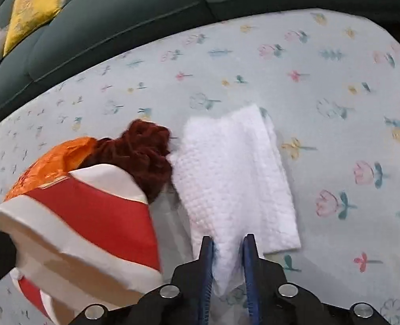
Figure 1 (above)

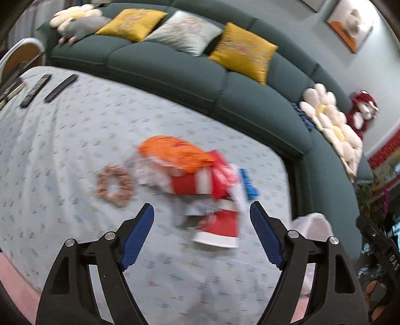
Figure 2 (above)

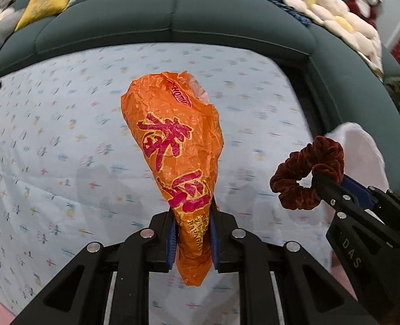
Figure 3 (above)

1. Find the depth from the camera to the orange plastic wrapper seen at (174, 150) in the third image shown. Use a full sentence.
The distance between the lens and the orange plastic wrapper seen at (174, 150) in the third image shown is 0.093 m.
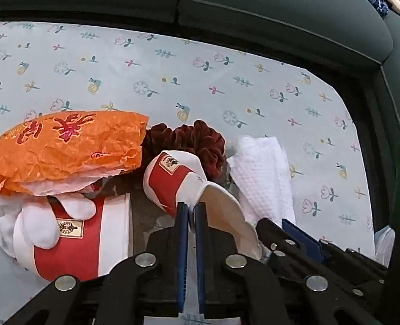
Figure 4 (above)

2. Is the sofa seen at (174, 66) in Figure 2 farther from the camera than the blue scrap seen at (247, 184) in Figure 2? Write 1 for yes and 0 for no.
1
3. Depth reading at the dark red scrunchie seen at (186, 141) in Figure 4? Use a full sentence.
The dark red scrunchie seen at (186, 141) in Figure 4 lies at roughly 0.220 m from the camera.
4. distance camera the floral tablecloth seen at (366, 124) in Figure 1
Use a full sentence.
The floral tablecloth seen at (366, 124) in Figure 1 sits 0.132 m from the camera.
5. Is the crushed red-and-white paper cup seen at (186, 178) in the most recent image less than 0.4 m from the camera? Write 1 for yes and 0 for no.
1
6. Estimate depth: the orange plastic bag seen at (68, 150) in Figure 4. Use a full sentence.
The camera is separated from the orange plastic bag seen at (68, 150) in Figure 4 by 0.165 m.
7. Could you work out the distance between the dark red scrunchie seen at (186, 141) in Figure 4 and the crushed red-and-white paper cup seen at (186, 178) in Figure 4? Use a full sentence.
A straight line from the dark red scrunchie seen at (186, 141) in Figure 4 to the crushed red-and-white paper cup seen at (186, 178) in Figure 4 would be 0.067 m long.
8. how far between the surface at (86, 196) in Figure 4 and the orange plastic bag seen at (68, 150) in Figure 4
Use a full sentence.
The straight-line distance between the surface at (86, 196) in Figure 4 and the orange plastic bag seen at (68, 150) in Figure 4 is 0.037 m.
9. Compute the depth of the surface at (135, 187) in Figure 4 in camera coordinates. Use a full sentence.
In camera coordinates, the surface at (135, 187) in Figure 4 has a depth of 0.211 m.
